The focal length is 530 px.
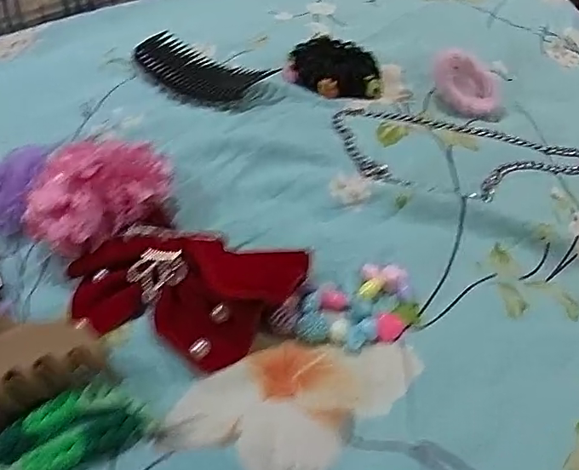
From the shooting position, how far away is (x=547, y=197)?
0.912 ft

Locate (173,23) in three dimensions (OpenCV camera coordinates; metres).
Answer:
(-0.101, -0.206, 0.465)

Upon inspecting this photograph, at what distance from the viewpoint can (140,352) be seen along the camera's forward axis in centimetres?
22.3

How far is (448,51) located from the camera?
33.4cm

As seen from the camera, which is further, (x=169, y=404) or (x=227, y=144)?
(x=227, y=144)

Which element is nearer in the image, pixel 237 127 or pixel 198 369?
pixel 198 369

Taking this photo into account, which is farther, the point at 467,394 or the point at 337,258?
the point at 337,258

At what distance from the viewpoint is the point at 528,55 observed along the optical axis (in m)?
0.398

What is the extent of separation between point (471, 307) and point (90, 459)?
6.84 inches

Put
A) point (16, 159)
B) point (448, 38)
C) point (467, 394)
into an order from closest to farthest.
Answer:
1. point (467, 394)
2. point (16, 159)
3. point (448, 38)

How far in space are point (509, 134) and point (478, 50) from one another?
0.371 feet

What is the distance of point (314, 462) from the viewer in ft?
0.536

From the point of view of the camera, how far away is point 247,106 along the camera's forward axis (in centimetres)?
35.6

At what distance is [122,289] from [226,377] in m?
0.076

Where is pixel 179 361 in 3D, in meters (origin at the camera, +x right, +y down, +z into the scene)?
(-0.047, 0.054, 0.215)

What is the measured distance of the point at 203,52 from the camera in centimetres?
41.6

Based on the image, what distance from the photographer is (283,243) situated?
0.864ft

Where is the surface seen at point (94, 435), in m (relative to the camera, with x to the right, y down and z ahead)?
(-0.073, 0.074, 0.177)

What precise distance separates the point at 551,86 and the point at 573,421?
0.297 meters

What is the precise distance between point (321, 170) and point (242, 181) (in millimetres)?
46

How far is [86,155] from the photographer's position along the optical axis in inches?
10.77

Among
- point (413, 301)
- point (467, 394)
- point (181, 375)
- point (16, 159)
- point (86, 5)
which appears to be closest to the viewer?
point (467, 394)

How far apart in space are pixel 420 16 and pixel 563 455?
394 millimetres
